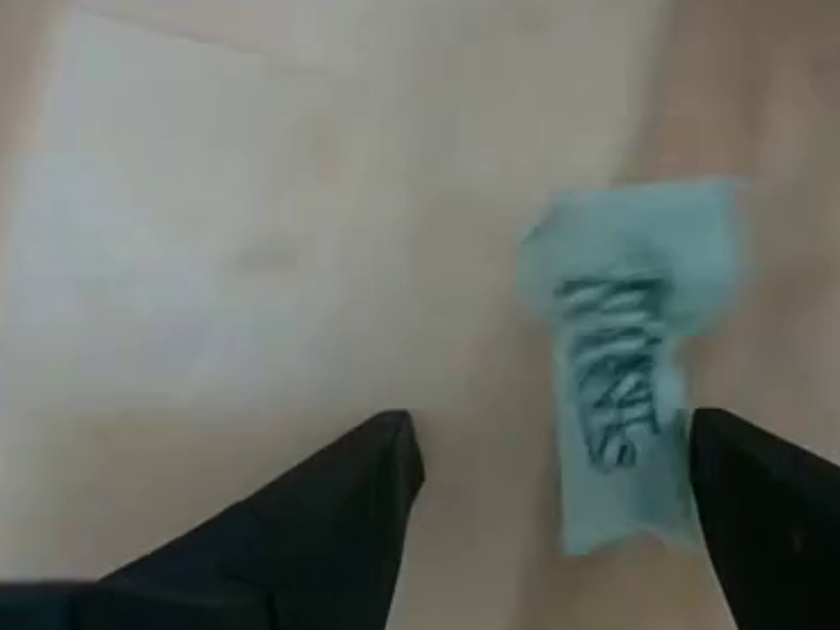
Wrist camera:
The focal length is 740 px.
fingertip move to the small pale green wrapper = Right by 1.0 cm / up by 1.4 cm / back by 0.2 cm.
